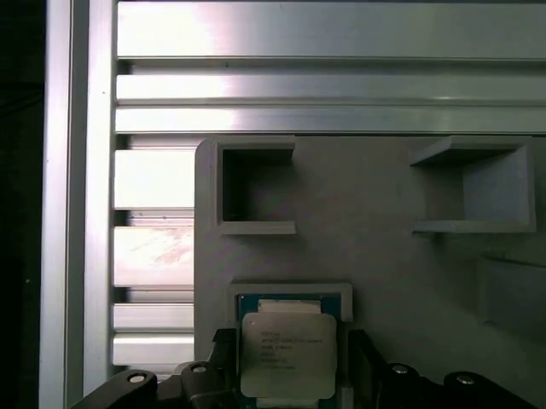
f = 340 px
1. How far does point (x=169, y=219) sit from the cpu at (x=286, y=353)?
8.8 cm
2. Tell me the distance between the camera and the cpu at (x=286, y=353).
14.9 cm
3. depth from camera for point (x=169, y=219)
17.8 cm
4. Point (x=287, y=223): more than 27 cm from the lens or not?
no
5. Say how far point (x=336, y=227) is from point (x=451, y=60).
11.0 cm
